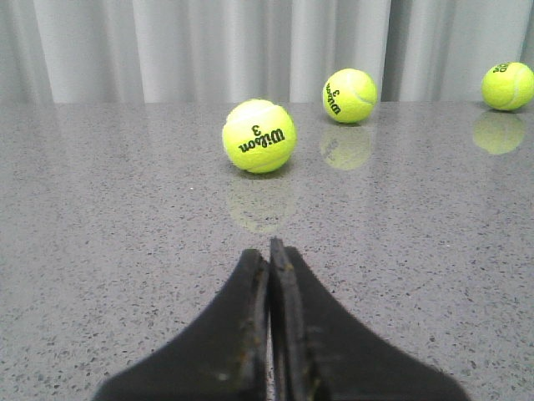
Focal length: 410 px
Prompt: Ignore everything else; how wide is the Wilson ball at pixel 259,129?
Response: 2.6 inches.

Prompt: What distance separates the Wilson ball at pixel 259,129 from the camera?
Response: 14.3 inches.

